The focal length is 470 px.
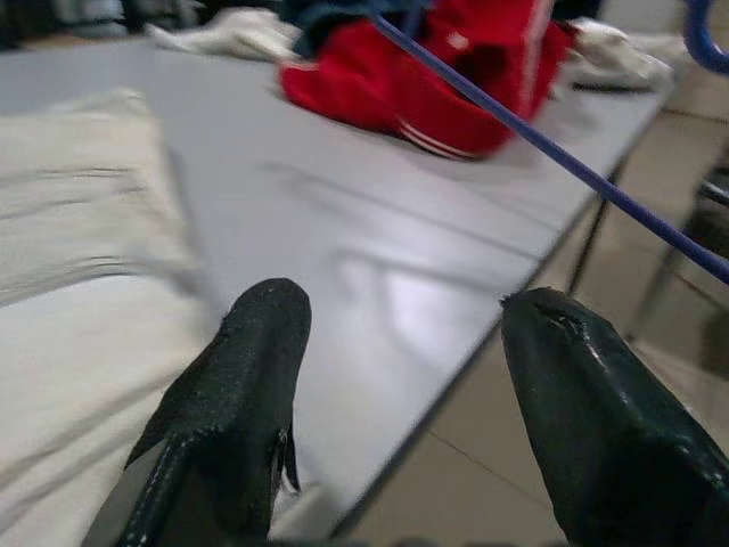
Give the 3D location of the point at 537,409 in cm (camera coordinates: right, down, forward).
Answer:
(3.0, 2.4, 8.1)

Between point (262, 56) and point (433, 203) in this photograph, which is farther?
point (262, 56)

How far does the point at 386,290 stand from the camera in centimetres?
23.0

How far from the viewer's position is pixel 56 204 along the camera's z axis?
0.767ft

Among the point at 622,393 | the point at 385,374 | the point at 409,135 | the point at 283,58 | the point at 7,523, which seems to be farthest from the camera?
the point at 283,58

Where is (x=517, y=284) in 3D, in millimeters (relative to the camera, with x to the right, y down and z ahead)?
(79, 7, 243)

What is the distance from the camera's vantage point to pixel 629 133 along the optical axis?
45.2 cm

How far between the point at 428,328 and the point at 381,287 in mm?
35

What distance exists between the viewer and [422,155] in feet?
1.191

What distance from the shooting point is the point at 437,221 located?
0.285 metres

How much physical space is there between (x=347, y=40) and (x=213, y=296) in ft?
1.056

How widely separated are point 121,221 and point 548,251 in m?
0.236

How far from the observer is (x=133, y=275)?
0.196 m

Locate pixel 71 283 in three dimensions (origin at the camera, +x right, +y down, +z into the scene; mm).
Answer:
(-119, 5, 182)

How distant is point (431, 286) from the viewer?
235 millimetres

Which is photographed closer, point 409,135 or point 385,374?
point 385,374

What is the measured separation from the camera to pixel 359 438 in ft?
0.533

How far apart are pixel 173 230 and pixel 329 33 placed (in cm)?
33.0

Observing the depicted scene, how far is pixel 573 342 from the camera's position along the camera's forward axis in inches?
2.85

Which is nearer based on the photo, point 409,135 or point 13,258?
point 13,258

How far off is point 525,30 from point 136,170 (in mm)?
303

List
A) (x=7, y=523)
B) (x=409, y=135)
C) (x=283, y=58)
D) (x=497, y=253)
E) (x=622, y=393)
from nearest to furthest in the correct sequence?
1. (x=622, y=393)
2. (x=7, y=523)
3. (x=497, y=253)
4. (x=409, y=135)
5. (x=283, y=58)
